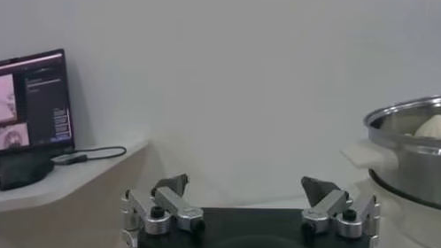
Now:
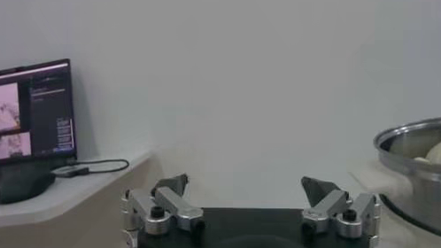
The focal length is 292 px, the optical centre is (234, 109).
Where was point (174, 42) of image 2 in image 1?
[168, 30]
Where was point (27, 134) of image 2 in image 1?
[24, 125]
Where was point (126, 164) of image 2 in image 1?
[123, 150]
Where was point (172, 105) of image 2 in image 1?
[167, 93]
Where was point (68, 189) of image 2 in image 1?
[67, 176]
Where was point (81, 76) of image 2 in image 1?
[76, 66]
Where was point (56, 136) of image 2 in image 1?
[53, 126]
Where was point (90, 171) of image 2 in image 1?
[88, 158]
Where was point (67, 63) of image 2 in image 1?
[61, 53]
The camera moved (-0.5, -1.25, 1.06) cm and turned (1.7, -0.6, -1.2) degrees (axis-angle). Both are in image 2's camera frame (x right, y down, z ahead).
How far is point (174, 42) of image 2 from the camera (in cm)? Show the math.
In image 1: (168, 30)
Lens distortion: small
With the camera's turn undone = (168, 30) rotated by (-1.7, 0.6, 1.2) degrees = (173, 38)
Disparity in y = 38 − 42 = -4 px, too small to triangulate
Depth ≈ 70.3 cm
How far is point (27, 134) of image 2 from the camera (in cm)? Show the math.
In image 1: (24, 125)
Lens distortion: small
With the camera's turn undone = (24, 125) rotated by (-1.7, 0.6, 1.2) degrees = (28, 129)
Disparity in y = 129 − 134 = -5 px, too small to triangulate
Depth ≈ 73.1 cm
